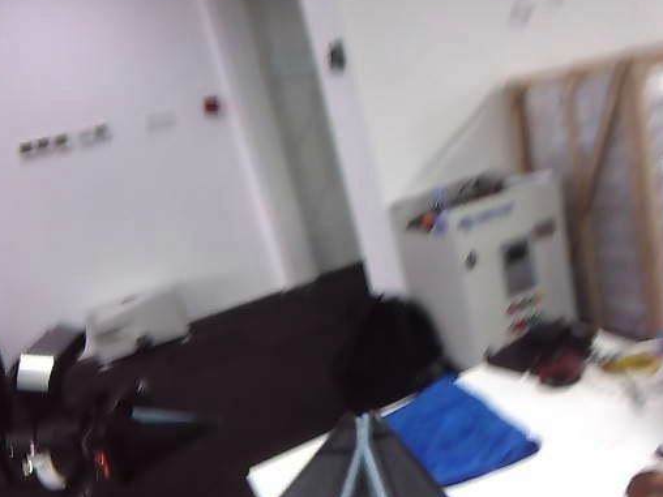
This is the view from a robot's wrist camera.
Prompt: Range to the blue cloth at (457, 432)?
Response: 30.1 in.

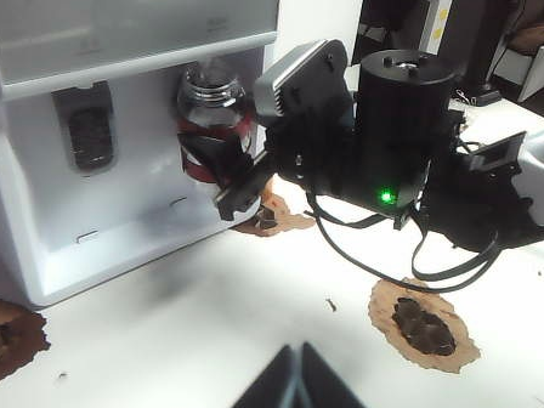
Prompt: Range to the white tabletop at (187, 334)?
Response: 19.4 in.

